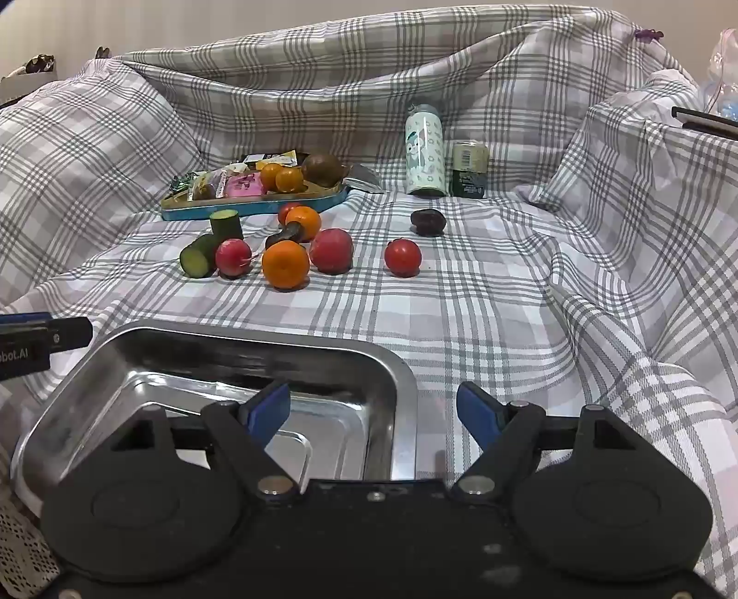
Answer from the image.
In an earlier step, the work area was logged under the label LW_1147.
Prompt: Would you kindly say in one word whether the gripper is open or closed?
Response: Open

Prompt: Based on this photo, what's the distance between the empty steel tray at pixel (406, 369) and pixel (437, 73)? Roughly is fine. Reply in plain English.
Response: As the crow flies, the empty steel tray at pixel (406, 369) to pixel (437, 73) is 0.51 m.

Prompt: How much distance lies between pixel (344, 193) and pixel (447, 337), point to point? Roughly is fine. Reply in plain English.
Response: Pixel (344, 193) and pixel (447, 337) are 0.31 m apart.

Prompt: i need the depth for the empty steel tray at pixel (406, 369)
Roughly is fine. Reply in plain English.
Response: The photo places the empty steel tray at pixel (406, 369) at a depth of 0.21 m.

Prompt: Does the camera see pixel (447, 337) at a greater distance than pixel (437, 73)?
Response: Nope.

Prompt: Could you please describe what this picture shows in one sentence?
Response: A black gripper with blue pads faces a plaid cloth holding an empty metal tray, assorted fruit and vegetables, a second tray of items, a patterned bottle and a can.

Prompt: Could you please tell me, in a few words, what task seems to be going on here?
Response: Picking up fruit and vegetables

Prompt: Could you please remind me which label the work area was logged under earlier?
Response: LW_1147

